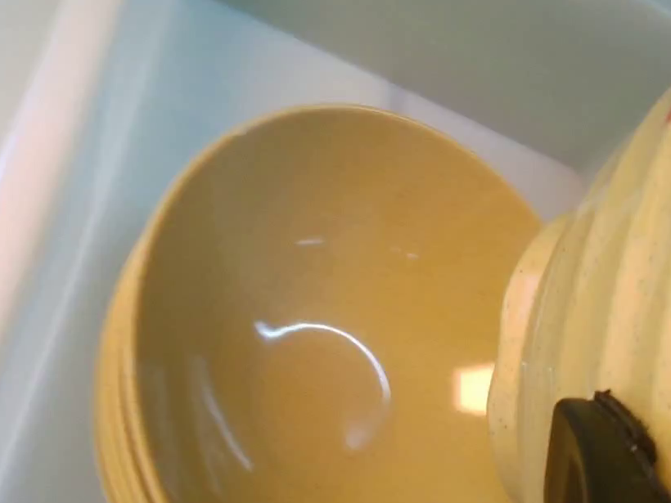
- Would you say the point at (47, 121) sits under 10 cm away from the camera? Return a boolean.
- false
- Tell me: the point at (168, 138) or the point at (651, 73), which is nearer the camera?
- Comparing the point at (168, 138) and the point at (651, 73), the smaller distance from the camera belongs to the point at (168, 138).
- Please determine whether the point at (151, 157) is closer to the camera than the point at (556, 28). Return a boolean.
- true
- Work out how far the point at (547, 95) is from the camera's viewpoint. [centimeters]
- From where the picture was taken, the point at (547, 95) is about 55 cm away.
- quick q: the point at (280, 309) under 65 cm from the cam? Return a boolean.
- true
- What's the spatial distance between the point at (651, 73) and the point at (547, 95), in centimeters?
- distance from the point at (651, 73) to the point at (547, 95) is roughly 7 cm
